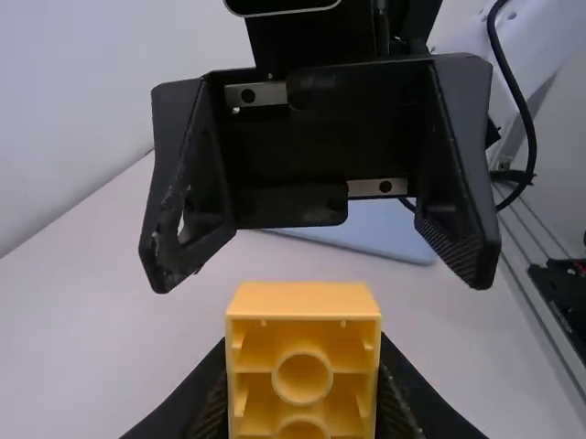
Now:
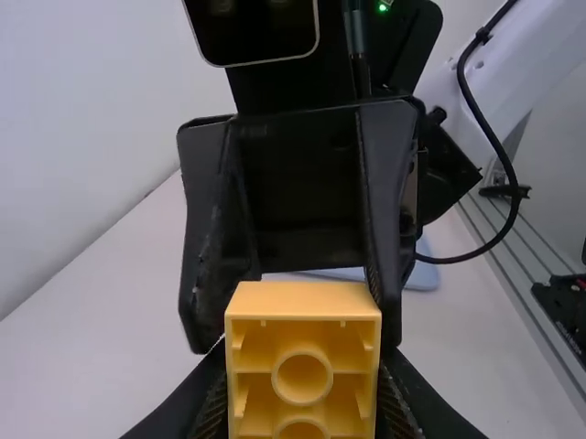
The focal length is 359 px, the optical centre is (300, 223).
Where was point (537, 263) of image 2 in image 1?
[535, 247]
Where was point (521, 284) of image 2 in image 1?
[517, 265]
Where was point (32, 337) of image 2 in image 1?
[29, 279]
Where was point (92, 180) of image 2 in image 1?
[94, 131]
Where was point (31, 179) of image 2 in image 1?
[32, 122]
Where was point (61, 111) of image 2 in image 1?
[65, 53]
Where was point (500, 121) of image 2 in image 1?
[525, 78]
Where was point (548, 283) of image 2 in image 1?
[544, 266]
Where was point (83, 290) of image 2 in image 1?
[81, 239]
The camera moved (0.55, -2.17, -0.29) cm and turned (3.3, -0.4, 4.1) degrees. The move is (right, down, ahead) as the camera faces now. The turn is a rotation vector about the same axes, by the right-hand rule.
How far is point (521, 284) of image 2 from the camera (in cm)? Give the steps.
In image 1: (517, 265)
Lens distortion: small
Without the rotation = (517, 265) rotated by (-3.3, 0.4, -4.1) degrees = (525, 270)
Parallax in y = 270 - 284 = -14 px
Pixels from centre = 270 - 223 = 47 px
Depth = (focal length × move down - pixels from centre × move ahead) / parallax = (359 × (-2.17) - 47 × (-0.29)) / (-14) = (-779.03 - (-13.63)) / (-14) = -765.4 / (-14) = 54.7 cm
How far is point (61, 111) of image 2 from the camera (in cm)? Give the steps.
In image 1: (65, 53)
Lens distortion: small
Without the rotation = (65, 53) rotated by (-3.3, 0.4, -4.1) degrees = (64, 95)
Parallax in y = 95 - 111 = -16 px
Pixels from centre = 95 - 223 = -128 px
Depth = (focal length × move down - pixels from centre × move ahead) / parallax = (359 × (-2.17) - (-128) × (-0.29)) / (-16) = (-779.03 - 37.12) / (-16) = -816.15 / (-16) = 51.0 cm
